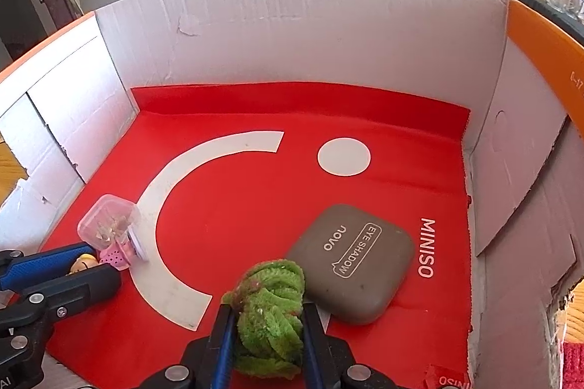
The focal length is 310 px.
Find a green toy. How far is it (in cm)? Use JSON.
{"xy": [268, 296], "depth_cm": 10.8}
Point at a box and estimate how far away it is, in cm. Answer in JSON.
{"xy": [504, 125], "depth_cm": 11.7}
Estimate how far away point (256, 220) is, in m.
0.163
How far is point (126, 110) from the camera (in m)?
0.233
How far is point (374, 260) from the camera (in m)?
0.118
